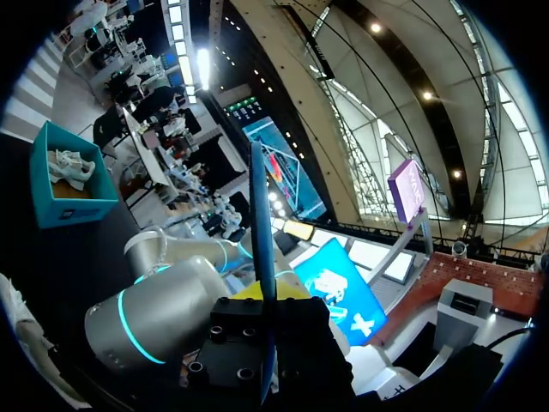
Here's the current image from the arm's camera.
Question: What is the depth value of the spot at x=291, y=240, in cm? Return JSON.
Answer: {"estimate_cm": 614.1}

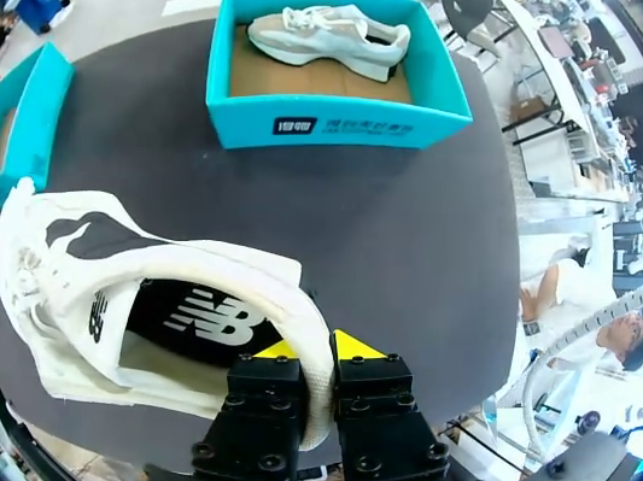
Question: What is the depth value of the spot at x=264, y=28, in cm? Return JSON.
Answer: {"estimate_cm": 29.9}

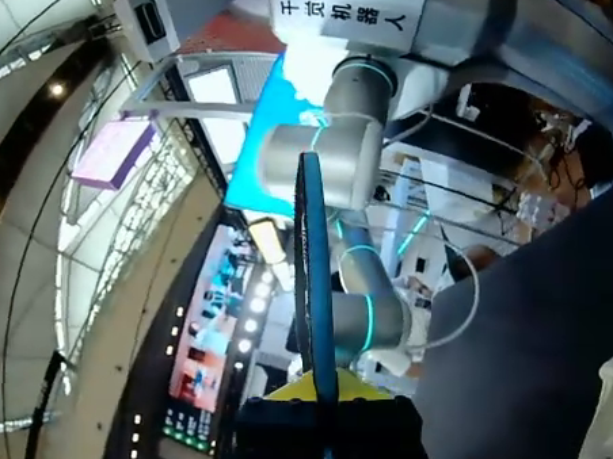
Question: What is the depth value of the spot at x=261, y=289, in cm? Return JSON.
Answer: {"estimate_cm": 638.1}

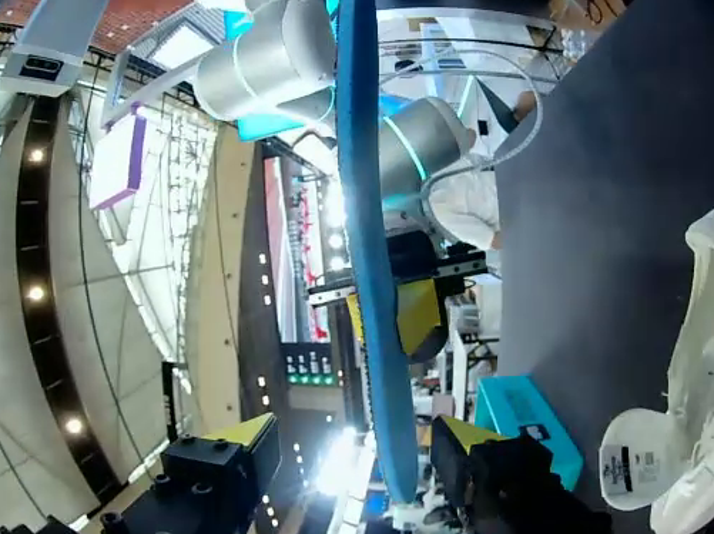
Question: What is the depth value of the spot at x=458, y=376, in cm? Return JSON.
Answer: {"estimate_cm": 216.3}

